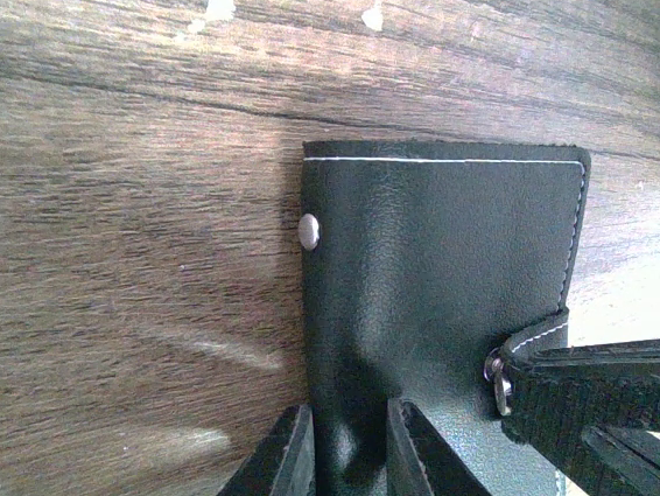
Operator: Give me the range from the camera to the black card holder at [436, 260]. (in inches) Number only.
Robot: 3.7
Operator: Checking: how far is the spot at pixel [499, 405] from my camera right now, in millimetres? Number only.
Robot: 101
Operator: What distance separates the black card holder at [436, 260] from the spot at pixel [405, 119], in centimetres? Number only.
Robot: 3.3
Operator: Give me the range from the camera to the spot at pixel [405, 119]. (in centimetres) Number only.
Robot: 10.3
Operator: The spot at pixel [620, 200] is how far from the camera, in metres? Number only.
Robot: 0.162
